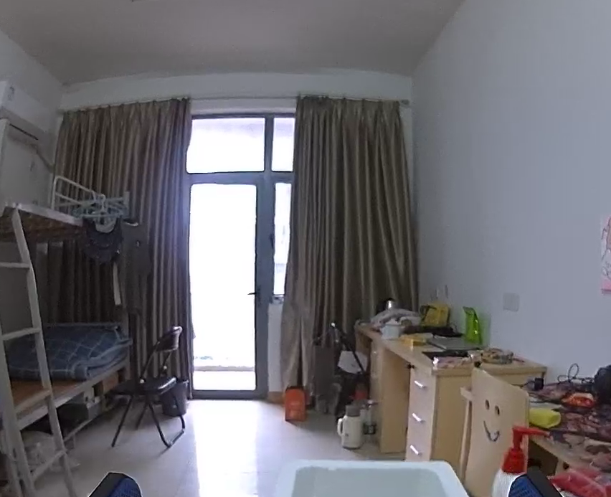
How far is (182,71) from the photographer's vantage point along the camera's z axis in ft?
12.985

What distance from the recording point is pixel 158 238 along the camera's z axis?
12.265ft

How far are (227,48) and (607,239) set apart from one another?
334.0cm

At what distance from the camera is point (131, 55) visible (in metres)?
3.566

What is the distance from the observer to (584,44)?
1473mm

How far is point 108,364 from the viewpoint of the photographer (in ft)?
10.117

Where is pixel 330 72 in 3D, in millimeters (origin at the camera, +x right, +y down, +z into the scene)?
(225, -1726, 4045)

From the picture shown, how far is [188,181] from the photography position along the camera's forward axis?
154.64 inches

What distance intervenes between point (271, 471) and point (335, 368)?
1086 millimetres

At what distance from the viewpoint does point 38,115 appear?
3.264 m

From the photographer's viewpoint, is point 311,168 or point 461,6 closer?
point 461,6

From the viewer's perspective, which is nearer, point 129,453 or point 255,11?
point 129,453

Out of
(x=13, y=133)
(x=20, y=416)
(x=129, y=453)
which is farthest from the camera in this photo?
(x=13, y=133)

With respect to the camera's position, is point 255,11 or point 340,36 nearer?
point 255,11

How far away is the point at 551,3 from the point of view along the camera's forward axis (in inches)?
65.89

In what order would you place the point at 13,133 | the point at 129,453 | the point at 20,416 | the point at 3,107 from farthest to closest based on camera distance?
the point at 13,133, the point at 3,107, the point at 129,453, the point at 20,416

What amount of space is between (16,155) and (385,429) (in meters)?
3.661

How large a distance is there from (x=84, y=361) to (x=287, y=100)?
2.830 meters

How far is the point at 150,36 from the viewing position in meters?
3.300

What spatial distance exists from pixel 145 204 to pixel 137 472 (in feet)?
7.717

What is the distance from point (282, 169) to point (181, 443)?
98.95 inches

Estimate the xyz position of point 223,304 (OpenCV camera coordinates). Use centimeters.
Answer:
(-73.9, 49.0, 391.5)

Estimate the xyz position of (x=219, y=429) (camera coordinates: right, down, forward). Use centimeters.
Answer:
(-64.4, 129.2, 298.0)
